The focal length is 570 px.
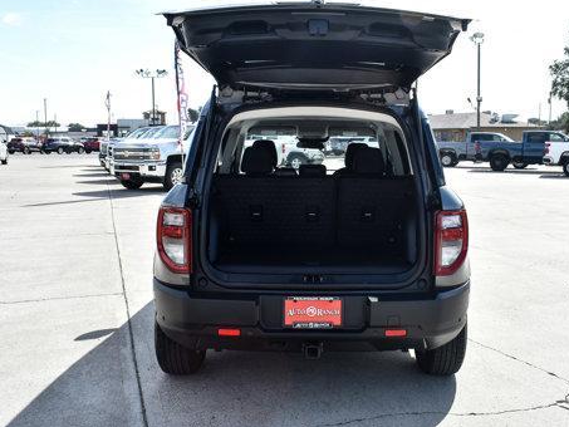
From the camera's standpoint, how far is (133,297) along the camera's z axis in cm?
562

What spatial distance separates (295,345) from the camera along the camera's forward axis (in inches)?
121

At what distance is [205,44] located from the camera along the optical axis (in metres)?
3.21

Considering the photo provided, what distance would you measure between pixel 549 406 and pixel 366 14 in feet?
7.93

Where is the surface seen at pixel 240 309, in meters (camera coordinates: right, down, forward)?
(-0.23, 0.50, 3.04)

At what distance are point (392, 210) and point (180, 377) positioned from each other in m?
1.79

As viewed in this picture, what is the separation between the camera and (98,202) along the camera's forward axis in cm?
1357

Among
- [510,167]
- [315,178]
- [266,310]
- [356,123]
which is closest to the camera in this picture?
[266,310]

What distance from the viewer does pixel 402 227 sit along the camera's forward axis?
12.9ft

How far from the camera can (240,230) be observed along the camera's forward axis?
4.12m

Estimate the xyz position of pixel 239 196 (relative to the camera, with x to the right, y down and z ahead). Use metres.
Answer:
(-0.32, -0.12, 4.04)

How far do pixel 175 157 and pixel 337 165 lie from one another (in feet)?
29.8

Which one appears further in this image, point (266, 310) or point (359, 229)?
point (359, 229)

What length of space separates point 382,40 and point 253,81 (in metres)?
0.91

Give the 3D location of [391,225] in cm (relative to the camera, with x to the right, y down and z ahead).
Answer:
(76, 8, 403)

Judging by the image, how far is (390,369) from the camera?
3770 mm

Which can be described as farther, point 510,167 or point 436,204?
point 510,167

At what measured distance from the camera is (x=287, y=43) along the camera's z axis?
10.4 feet

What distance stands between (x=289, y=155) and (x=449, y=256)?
783cm

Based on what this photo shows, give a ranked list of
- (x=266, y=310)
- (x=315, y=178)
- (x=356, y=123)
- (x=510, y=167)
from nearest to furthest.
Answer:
(x=266, y=310)
(x=315, y=178)
(x=356, y=123)
(x=510, y=167)

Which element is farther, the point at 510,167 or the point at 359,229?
the point at 510,167

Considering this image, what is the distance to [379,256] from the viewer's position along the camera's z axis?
370 centimetres

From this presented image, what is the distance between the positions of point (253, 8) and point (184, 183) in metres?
1.09
